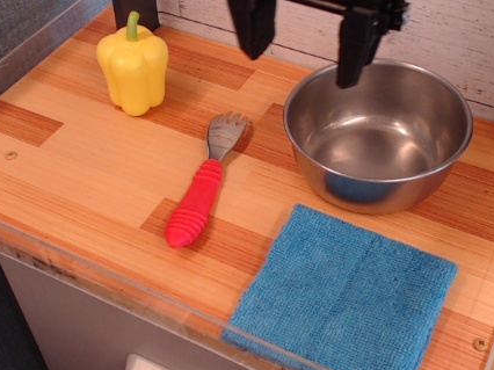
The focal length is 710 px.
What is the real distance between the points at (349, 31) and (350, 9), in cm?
1.1
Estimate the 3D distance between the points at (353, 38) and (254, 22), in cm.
5.8
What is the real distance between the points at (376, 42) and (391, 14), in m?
0.034
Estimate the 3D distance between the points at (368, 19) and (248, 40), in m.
0.074
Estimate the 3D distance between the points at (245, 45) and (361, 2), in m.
0.077
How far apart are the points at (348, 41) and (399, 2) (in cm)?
3.0
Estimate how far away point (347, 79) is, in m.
0.359
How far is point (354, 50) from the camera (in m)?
0.342
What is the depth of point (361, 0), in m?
0.327
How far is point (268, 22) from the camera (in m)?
0.382
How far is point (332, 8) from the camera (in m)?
0.343
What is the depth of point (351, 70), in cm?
35.2
